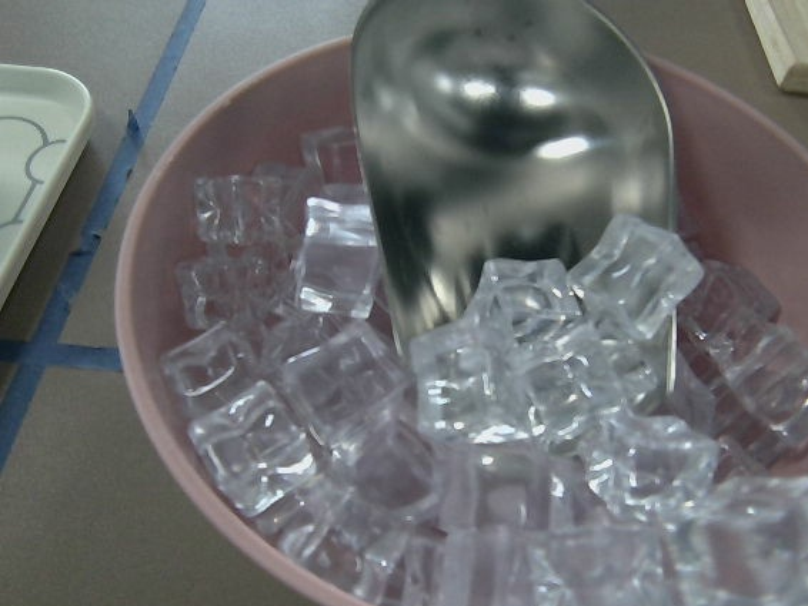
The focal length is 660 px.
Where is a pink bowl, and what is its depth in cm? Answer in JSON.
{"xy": [775, 214], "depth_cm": 21.8}
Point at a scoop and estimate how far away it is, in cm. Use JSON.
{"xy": [511, 117], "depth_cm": 20.4}
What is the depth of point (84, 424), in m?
0.237
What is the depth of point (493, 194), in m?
0.201
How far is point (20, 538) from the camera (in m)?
0.214
